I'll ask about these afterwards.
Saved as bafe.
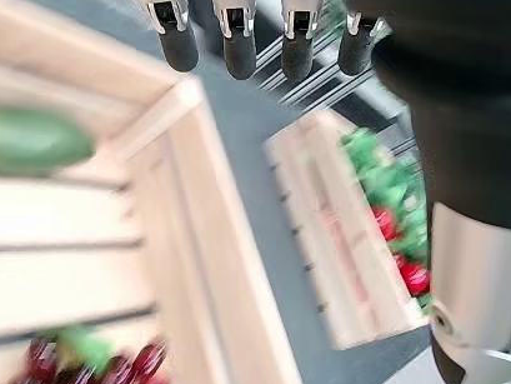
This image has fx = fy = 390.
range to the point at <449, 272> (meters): 0.084
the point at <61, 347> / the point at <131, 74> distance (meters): 0.218
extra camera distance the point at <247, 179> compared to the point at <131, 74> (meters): 0.247
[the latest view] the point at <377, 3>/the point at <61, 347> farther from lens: point at <61, 347>
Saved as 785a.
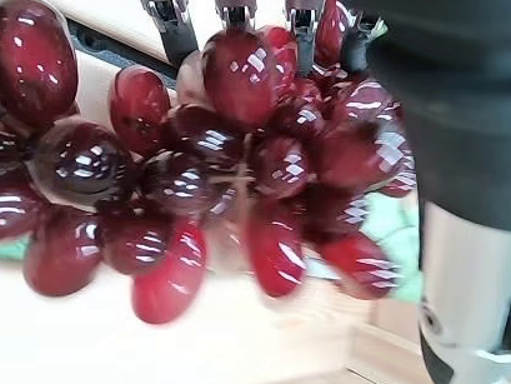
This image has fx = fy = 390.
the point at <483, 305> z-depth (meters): 0.074
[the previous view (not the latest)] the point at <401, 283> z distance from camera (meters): 0.511
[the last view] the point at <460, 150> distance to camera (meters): 0.061
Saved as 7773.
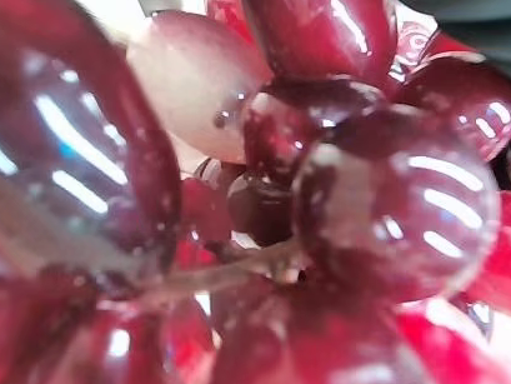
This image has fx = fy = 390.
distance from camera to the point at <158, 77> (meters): 0.091
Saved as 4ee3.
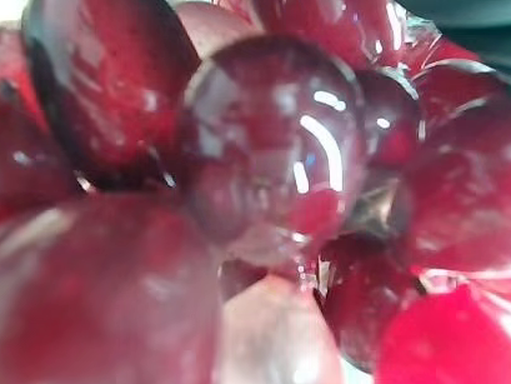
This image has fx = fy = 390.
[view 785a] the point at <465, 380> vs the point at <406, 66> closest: point at <406, 66>
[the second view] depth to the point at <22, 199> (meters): 0.097
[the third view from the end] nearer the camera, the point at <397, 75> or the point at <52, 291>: point at <397, 75>
